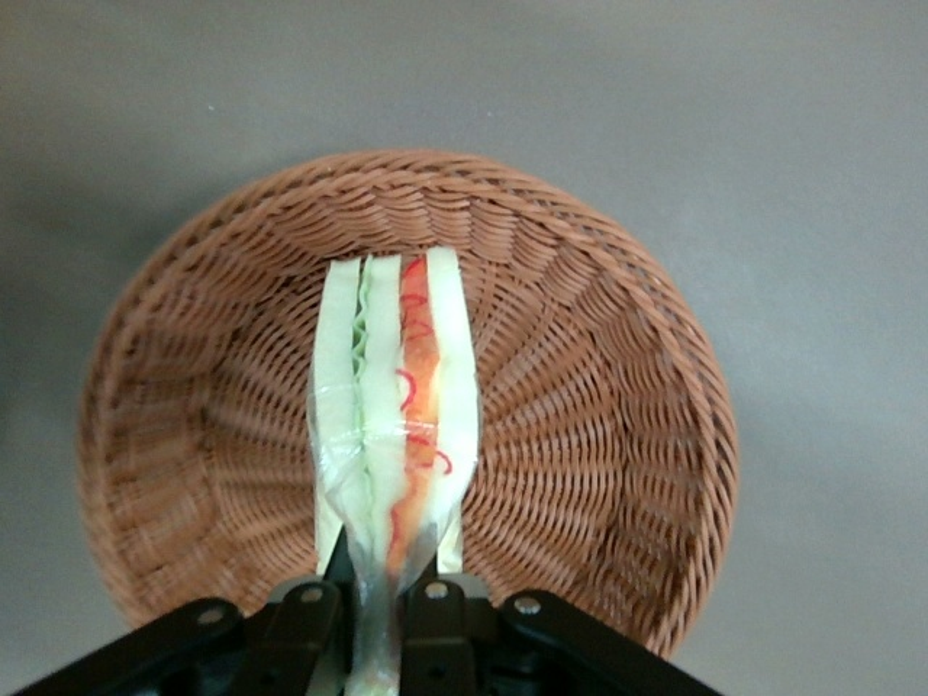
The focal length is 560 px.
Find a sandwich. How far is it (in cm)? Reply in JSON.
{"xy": [395, 421], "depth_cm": 13.9}
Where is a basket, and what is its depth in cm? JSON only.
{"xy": [609, 435], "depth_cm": 28.5}
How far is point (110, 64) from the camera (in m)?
0.265
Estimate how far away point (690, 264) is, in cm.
28.2
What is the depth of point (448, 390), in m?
0.146
